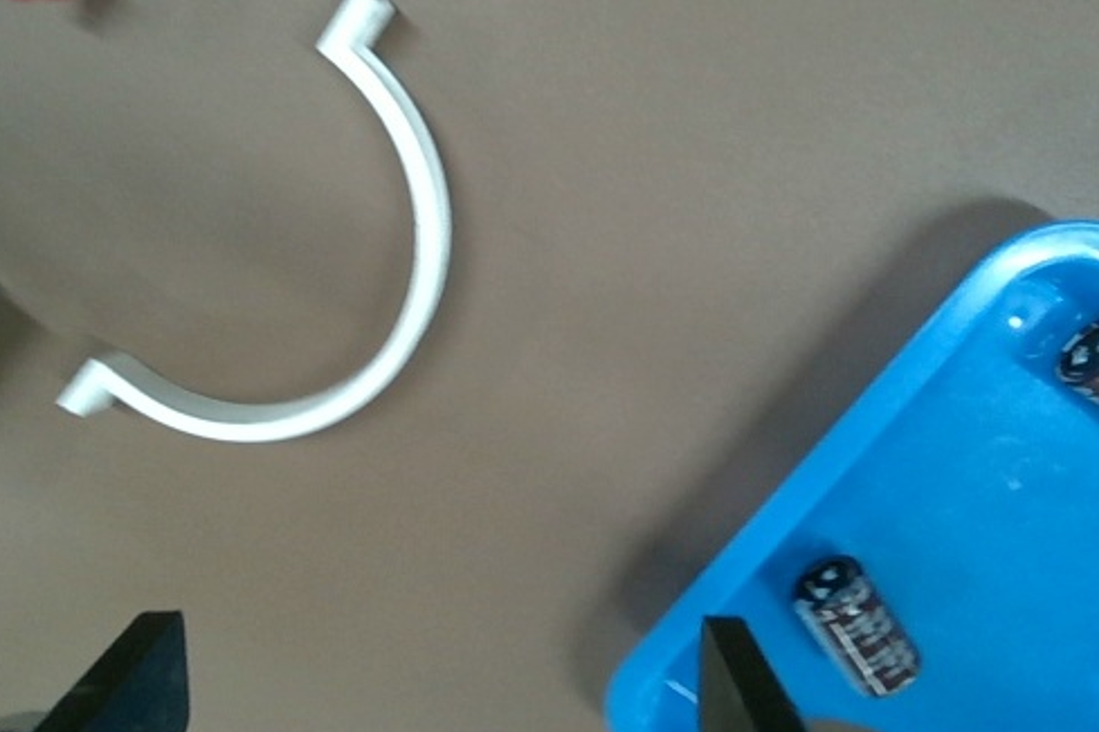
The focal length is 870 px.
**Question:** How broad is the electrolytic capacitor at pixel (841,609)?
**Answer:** 2.7 centimetres.

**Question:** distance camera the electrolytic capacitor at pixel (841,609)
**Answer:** 31.9 centimetres.

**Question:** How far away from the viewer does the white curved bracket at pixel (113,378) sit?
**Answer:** 33.3 centimetres.

